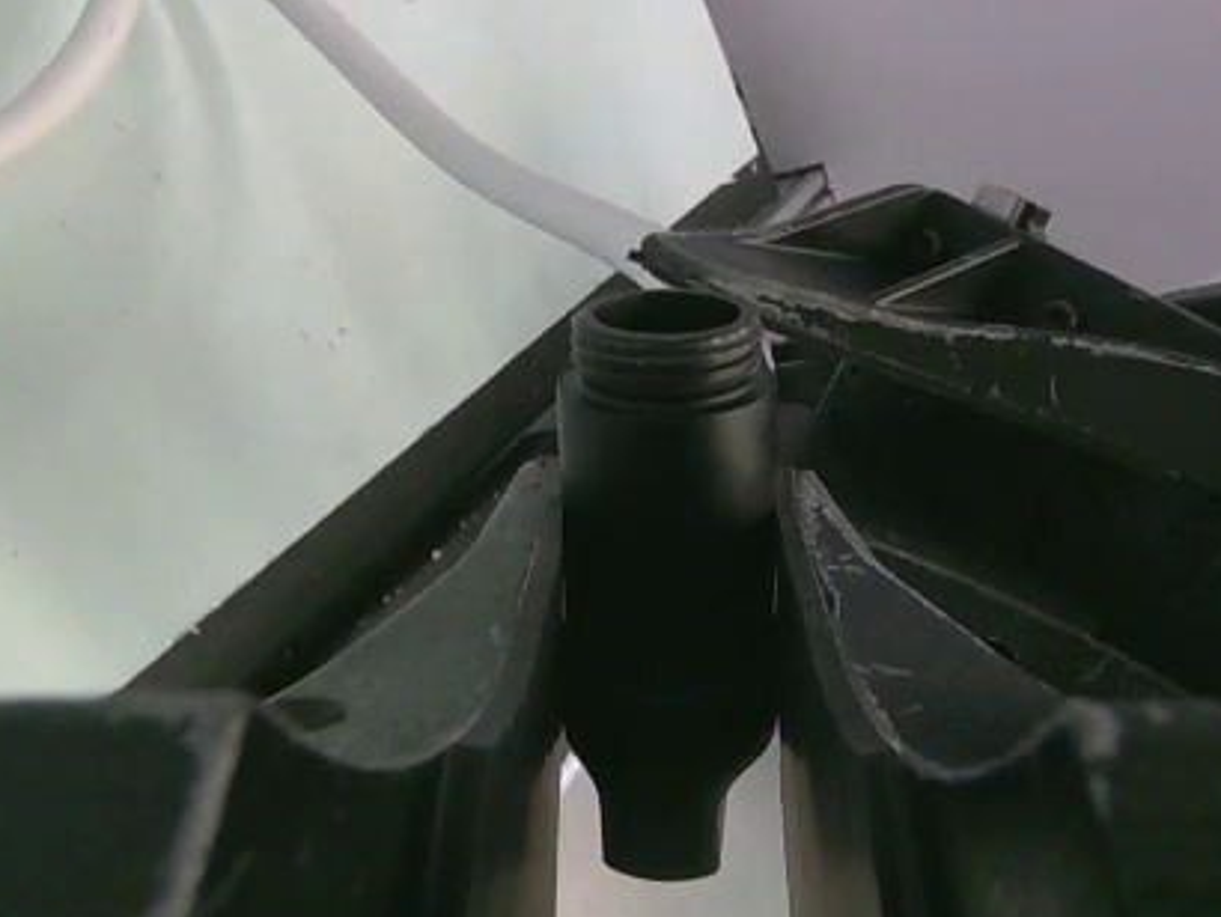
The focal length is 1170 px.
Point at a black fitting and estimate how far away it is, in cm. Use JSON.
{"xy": [668, 394], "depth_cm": 12.1}
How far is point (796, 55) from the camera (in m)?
0.81
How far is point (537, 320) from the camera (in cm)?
55.9
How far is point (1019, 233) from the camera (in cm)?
21.7
